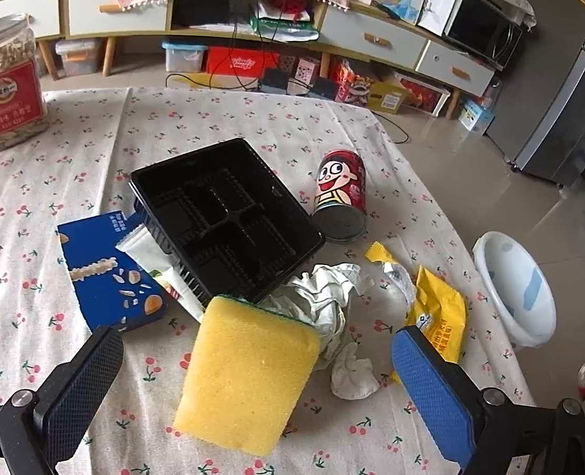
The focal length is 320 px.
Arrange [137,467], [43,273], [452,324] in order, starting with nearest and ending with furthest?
[137,467]
[43,273]
[452,324]

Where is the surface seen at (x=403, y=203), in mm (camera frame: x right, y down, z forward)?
(130, -39, 362)

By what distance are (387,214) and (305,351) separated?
233mm

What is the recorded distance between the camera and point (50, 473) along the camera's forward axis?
0.037 metres

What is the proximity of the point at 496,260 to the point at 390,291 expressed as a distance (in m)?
0.271

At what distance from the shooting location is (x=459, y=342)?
0.241 meters

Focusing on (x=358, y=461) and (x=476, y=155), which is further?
(x=476, y=155)

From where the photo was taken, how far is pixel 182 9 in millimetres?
843

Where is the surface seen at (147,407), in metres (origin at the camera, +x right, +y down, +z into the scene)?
(-0.088, 0.108, 0.167)

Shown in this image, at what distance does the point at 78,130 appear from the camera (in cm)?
29.3

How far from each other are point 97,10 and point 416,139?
1231 mm

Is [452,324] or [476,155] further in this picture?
[476,155]

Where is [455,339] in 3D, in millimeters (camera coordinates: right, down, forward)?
(141, 86, 242)

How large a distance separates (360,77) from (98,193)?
1.127m

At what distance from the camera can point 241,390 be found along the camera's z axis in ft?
0.477

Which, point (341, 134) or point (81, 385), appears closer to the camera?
point (81, 385)

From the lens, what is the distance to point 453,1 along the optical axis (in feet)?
2.976

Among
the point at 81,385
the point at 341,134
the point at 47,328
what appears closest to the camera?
the point at 81,385

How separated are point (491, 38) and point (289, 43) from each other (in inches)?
36.19

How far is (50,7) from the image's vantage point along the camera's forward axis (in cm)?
61.8

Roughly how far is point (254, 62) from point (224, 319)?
115.8 centimetres

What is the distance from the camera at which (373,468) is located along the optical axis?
0.582 ft

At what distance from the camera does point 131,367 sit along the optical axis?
0.179 meters
